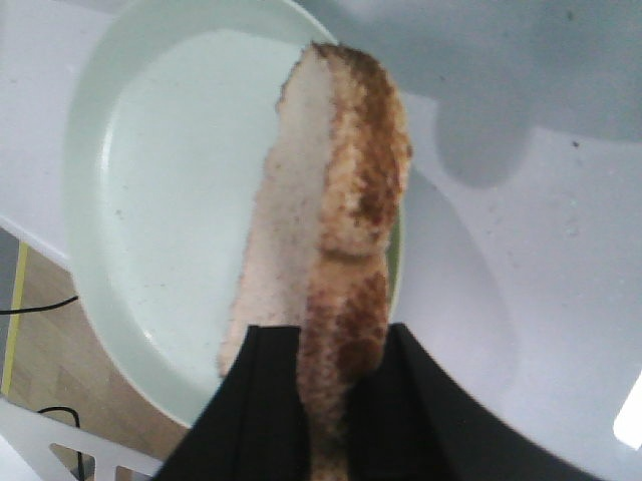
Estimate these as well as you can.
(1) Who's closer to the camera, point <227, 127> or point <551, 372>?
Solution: Point <551, 372>.
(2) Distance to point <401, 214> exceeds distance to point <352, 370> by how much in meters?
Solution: About 0.058 m.
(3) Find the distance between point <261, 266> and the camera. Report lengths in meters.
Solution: About 0.151 m.
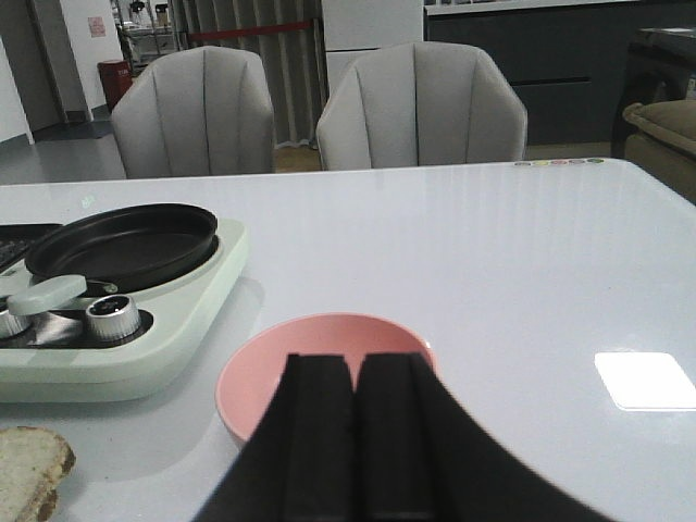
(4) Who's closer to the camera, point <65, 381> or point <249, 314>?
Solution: Point <65, 381>.
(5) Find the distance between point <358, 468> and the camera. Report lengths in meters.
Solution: About 0.085 m.
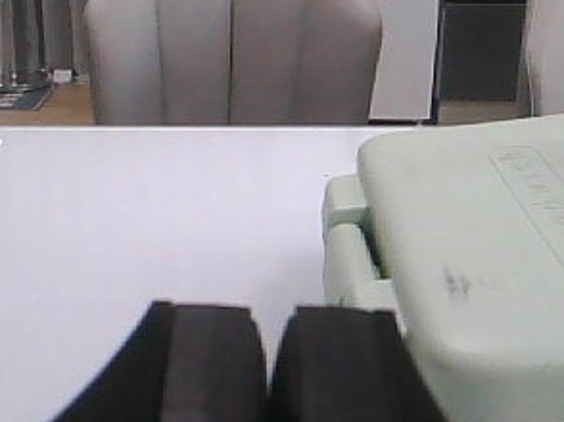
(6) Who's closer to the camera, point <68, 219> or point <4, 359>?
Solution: Point <4, 359>.
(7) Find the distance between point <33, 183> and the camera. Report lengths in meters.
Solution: About 0.787 m.
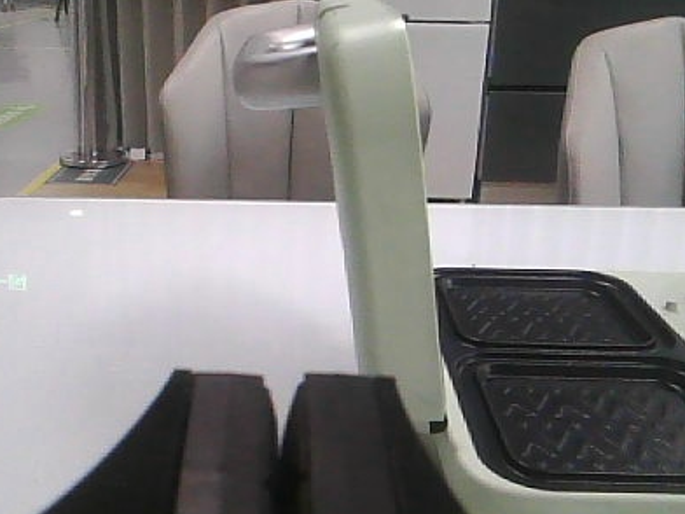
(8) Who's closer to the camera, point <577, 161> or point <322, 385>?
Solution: Point <322, 385>.
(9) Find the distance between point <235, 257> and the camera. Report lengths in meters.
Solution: About 0.773 m.
